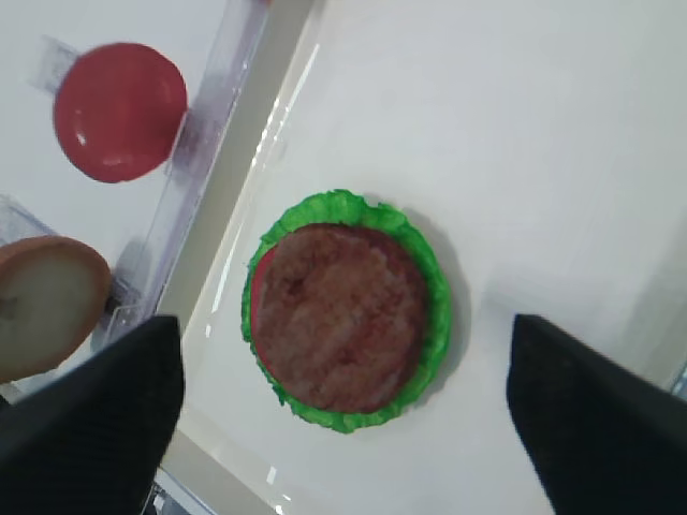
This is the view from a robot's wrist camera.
In three-dimensional space, how far apart are the patty at (340, 317) and the surface at (435, 52)?
1: 14 centimeters 2: 28 centimeters 3: 55 centimeters 4: 108 centimeters
1
Find the distance between the surface at (62, 43) and the camera.
1: 38 centimeters 2: 61 centimeters
1
What distance is the patty at (340, 317) from the camera at?
1: 61 centimeters 2: 24 centimeters 3: 39 centimeters
2
The surface at (435, 52) is how far from the camera?
1: 27 centimeters 2: 44 centimeters 3: 10 centimeters 4: 16 centimeters
1
How distant is the surface at (62, 43) from the surface at (355, 143)?
1: 24 centimeters 2: 7 centimeters 3: 13 centimeters 4: 4 centimeters
1
